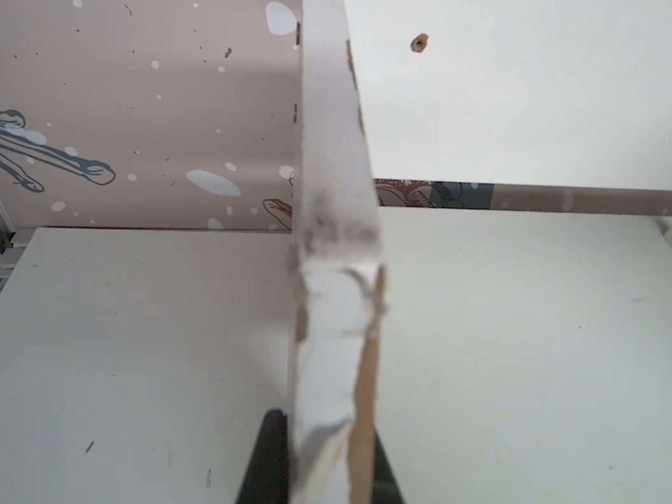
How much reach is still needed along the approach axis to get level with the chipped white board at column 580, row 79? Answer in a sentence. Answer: Counting only the direction the gripper points, the chipped white board at column 580, row 79 is ahead of the jaw tips by 9.5 centimeters.
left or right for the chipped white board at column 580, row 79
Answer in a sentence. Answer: To line up with the chipped white board at column 580, row 79, the gripper must shift right.
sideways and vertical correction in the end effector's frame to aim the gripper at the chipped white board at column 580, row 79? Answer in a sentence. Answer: The alignment correction needed for the chipped white board at column 580, row 79 in gripper coordinates is 9.4 centimeters to the right and 5.1 centimeters up.
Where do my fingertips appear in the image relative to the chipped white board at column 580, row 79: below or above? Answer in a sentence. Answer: In the image, the fingertips are below the chipped white board at column 580, row 79.
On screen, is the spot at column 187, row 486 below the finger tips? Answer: Yes.
